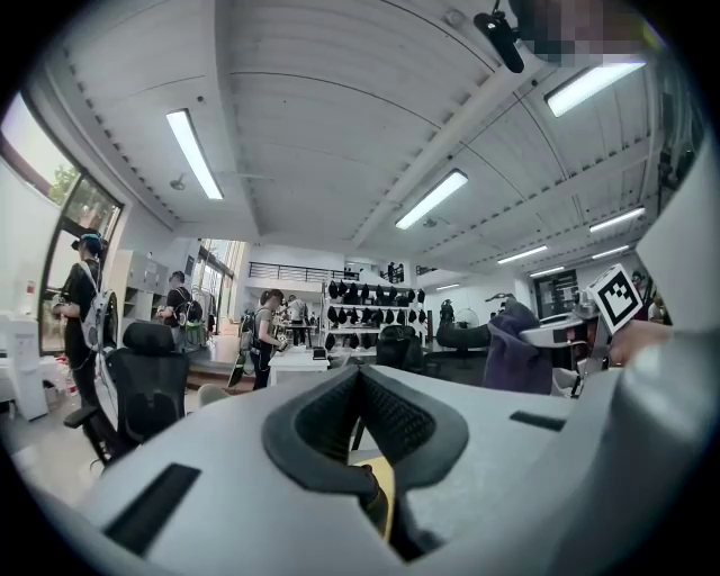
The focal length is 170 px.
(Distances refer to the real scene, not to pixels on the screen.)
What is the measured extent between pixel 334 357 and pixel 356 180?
8.304 feet

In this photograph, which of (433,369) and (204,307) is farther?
(204,307)

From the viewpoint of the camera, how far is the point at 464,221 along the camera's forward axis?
2.670m

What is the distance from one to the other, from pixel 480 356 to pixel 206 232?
4256mm

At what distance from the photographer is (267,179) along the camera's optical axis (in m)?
1.822

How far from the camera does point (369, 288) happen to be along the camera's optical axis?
117.51 inches

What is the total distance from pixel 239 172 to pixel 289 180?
633 millimetres

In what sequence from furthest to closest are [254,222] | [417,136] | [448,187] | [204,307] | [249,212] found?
1. [204,307]
2. [254,222]
3. [249,212]
4. [448,187]
5. [417,136]

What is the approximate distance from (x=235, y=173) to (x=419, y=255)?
157.45 inches

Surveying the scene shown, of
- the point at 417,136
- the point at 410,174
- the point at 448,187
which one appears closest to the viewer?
the point at 417,136

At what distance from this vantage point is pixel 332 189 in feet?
6.932

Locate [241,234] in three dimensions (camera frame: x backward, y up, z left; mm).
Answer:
(-2755, 926, 2177)

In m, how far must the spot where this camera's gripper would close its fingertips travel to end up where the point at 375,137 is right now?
1.938

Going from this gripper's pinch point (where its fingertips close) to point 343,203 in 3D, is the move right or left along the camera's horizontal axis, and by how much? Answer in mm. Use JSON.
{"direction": "left", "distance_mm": 212}

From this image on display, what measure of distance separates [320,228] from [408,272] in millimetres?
2289

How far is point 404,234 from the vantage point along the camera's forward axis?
331.9cm

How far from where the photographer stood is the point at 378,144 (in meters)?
1.424

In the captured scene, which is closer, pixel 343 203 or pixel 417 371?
pixel 417 371

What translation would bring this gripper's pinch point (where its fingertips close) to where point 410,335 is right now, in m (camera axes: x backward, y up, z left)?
(-1.788, -0.562, -0.614)

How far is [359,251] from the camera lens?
3646 millimetres

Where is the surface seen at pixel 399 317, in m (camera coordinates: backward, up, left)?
(-3.067, -0.637, -0.795)

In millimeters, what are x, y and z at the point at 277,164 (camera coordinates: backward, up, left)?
(-1623, 1387, 929)

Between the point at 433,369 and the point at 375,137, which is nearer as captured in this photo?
the point at 433,369

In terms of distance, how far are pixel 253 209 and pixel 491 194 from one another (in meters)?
3.556

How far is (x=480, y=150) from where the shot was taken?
50.62 inches

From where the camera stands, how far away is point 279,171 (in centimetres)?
172.8

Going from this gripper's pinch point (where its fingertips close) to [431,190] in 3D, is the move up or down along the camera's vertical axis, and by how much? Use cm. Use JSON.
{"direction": "up", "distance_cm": 106.9}
